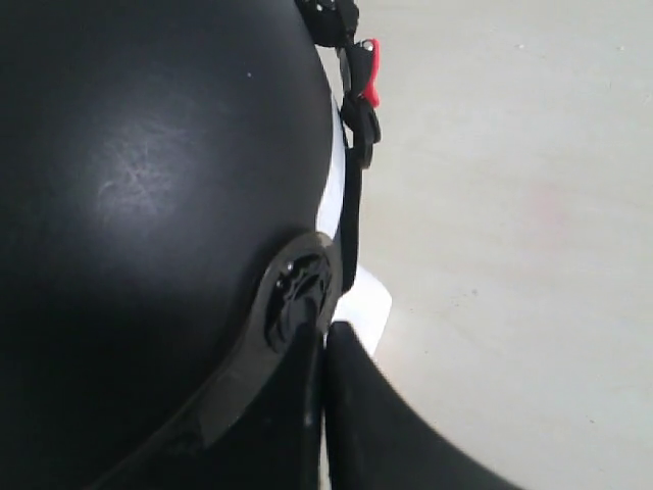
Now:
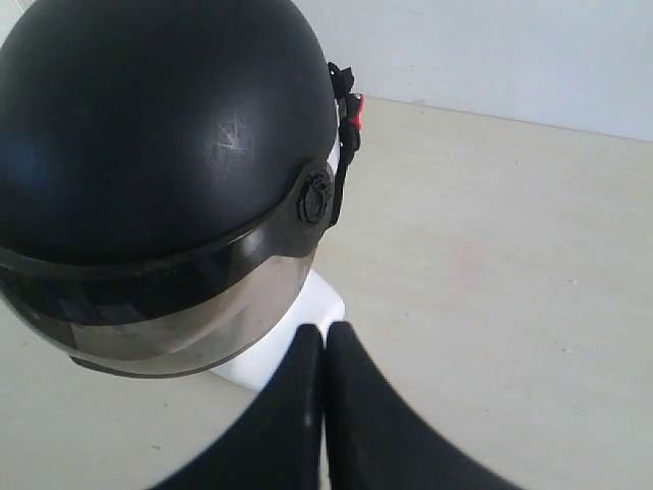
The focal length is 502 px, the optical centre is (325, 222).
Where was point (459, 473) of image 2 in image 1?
on the gripper
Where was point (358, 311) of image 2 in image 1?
[410, 294]
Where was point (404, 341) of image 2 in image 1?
[475, 331]
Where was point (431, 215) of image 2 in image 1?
[499, 149]
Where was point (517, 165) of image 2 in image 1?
[621, 58]
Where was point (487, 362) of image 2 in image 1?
[589, 357]
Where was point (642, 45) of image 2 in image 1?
out of view
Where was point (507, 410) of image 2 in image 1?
[619, 424]
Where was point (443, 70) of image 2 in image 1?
out of view
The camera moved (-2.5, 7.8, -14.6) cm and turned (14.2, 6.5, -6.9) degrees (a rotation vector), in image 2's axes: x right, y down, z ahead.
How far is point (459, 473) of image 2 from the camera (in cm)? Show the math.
Same point in image 1: it moves with the camera, so can't triangulate
Depth ≈ 6.1 cm
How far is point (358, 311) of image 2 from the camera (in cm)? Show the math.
Same point in image 1: (410, 294)
Lens distortion: small
With the camera's turn undone = (410, 294) rotated by (-14.2, -6.5, 6.9) degrees = (339, 434)
Shift in y = 434 − 311 = 123 px
Pixels from centre = 434 − 222 = 212 px
Depth = (focal length × move down − pixels from centre × move ahead) / shift = (502 × 7.8 − 212 × (-14.6)) / 123 = (3915.6 − (-3095.2)) / 123 = 7010.8 / 123 = 57.0 cm
